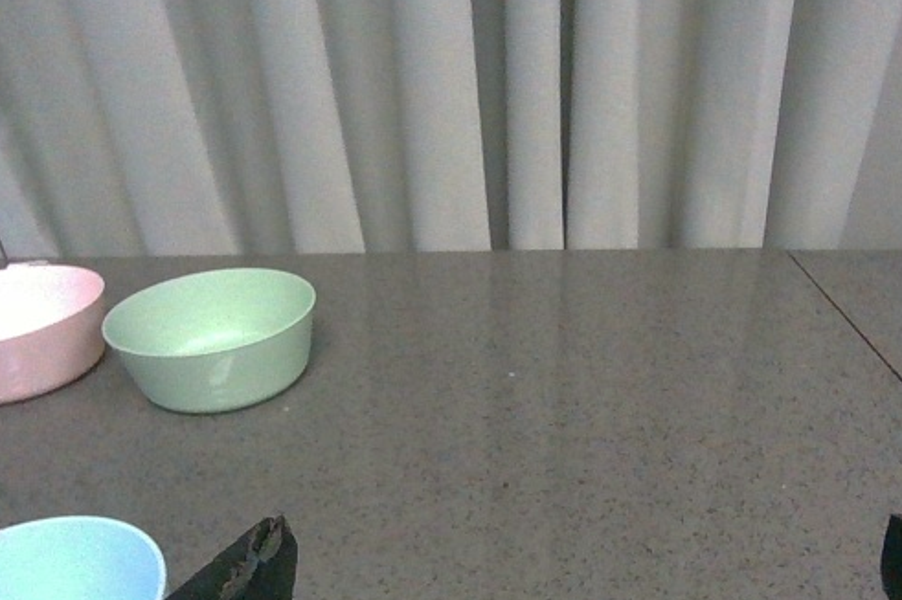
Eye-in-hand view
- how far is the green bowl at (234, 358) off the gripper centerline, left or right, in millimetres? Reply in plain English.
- Lining my fingers up with the green bowl at (234, 358) takes a sideways move of 153mm to the left.
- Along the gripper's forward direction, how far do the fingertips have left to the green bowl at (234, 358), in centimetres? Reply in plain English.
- In the gripper's forward direction, the gap from the tips to the green bowl at (234, 358) measures 25.6cm.
